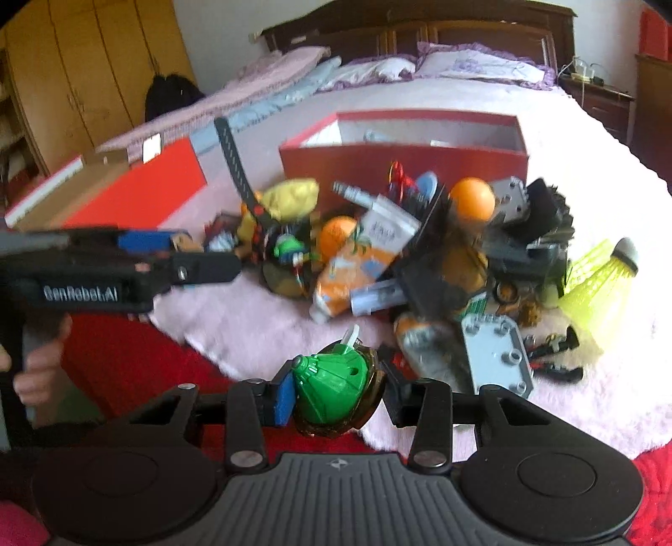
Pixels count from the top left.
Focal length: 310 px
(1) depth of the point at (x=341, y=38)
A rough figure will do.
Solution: 1.51 m.
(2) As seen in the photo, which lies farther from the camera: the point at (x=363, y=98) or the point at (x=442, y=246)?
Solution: The point at (x=363, y=98).
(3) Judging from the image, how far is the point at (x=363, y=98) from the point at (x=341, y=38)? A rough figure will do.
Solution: 1.04 m.
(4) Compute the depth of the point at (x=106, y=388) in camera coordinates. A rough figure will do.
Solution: 0.24 m.
